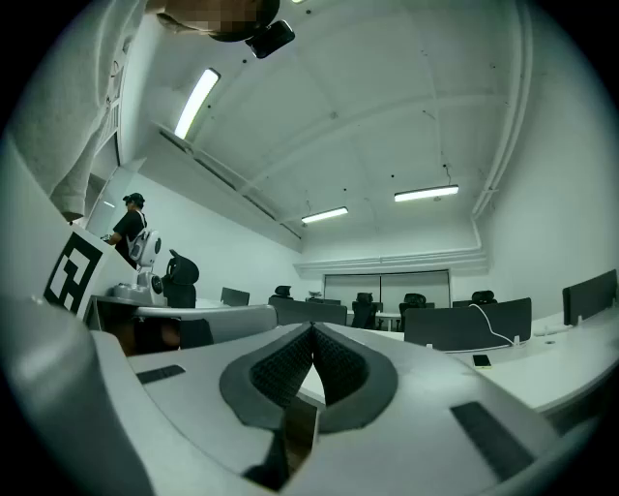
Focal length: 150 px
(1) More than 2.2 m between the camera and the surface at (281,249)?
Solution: Yes
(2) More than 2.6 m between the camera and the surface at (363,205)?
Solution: Yes
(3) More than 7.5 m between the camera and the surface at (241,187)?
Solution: No
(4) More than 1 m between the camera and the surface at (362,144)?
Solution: Yes
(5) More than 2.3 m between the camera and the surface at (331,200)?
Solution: Yes
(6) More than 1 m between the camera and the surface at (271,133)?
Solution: Yes
